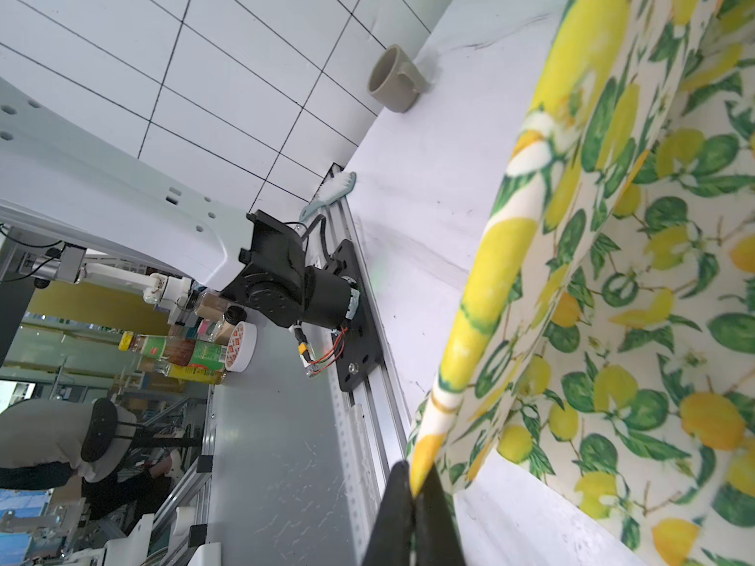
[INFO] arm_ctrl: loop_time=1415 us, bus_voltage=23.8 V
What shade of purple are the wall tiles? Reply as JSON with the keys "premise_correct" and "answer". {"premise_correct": false, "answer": "The wall tiles are white with dark lines between them, not purple."}
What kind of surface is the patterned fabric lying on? It is lying on a white, marble-look surface with faint grey veins.
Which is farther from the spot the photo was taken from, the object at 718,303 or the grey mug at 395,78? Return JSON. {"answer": "grey mug"}
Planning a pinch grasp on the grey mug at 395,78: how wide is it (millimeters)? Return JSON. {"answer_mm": 77}
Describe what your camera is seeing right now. A gripper is holding up part of a lemon-print cloth over a white tabletop, with a mug, a white robot arm on a metal rail and a cluttered room beyond.
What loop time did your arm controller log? 1415 us
